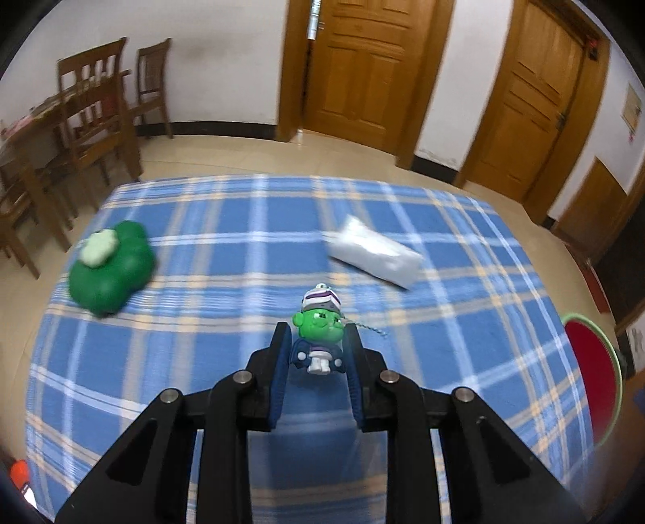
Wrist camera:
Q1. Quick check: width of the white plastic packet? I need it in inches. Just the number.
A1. 1.2

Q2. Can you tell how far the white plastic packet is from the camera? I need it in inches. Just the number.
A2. 7.3

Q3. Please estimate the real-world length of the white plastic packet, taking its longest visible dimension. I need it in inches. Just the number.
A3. 2.9

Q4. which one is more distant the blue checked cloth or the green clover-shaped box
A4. blue checked cloth

